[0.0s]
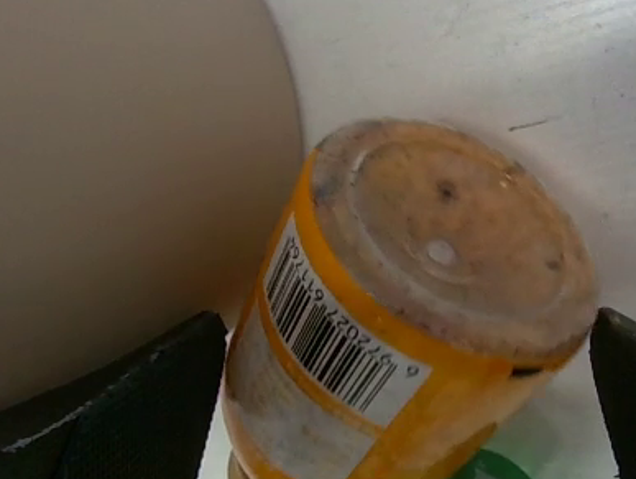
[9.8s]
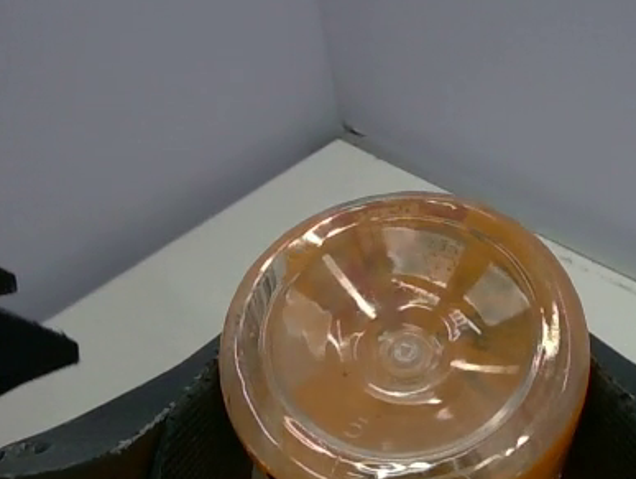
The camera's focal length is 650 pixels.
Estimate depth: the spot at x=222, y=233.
0.883 meters
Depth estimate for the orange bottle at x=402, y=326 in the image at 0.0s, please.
0.104 meters
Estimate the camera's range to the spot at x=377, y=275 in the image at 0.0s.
0.107 meters
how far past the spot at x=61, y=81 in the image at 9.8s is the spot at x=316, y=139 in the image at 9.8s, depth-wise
0.279 meters
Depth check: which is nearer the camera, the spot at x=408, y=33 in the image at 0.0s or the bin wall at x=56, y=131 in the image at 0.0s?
The bin wall at x=56, y=131 in the image at 0.0s
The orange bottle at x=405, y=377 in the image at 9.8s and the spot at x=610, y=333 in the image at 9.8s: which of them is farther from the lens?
The spot at x=610, y=333 in the image at 9.8s
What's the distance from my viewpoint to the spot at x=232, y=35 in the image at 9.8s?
0.872 meters
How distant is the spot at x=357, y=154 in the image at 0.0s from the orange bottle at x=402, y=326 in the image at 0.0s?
0.039 meters
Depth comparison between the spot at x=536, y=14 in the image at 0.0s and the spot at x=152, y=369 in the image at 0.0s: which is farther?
The spot at x=536, y=14 in the image at 0.0s
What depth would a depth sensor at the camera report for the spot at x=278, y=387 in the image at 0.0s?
0.126 meters
